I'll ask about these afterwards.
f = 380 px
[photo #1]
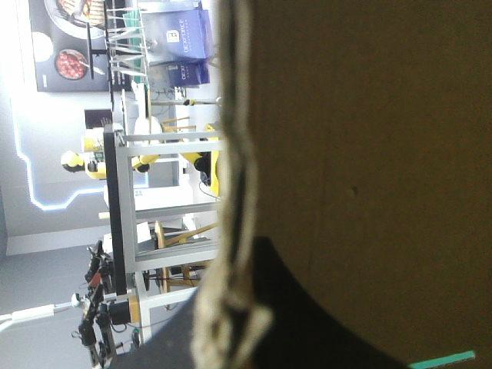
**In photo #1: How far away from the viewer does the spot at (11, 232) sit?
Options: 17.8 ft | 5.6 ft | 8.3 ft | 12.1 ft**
17.8 ft

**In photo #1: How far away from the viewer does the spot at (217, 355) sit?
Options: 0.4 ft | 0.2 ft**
0.2 ft

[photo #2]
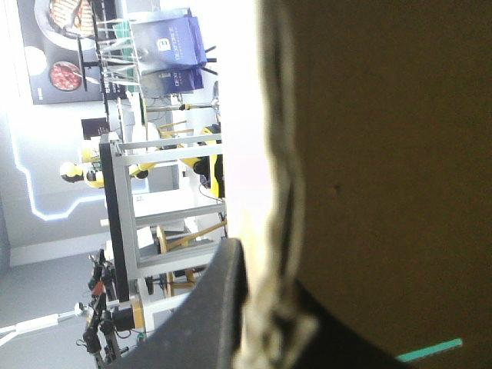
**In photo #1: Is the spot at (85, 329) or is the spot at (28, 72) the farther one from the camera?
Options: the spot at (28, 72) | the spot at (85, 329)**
the spot at (28, 72)

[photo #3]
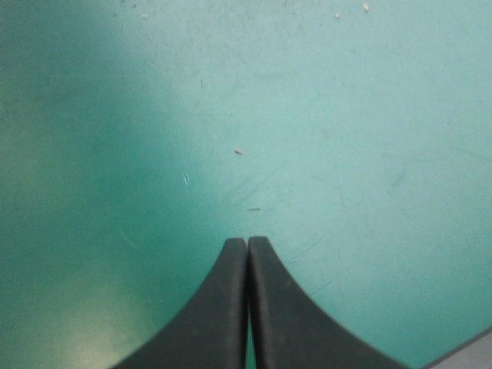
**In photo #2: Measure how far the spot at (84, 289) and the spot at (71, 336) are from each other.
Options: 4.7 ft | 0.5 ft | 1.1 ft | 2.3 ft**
2.3 ft

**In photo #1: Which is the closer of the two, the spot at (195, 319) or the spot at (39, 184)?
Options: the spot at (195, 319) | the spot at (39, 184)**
the spot at (195, 319)

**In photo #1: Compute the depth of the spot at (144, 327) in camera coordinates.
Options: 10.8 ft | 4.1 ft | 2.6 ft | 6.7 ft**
6.7 ft

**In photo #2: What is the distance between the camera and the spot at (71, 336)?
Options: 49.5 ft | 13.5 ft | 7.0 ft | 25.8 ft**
13.5 ft

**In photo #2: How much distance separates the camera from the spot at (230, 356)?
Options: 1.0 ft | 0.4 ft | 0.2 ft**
0.2 ft

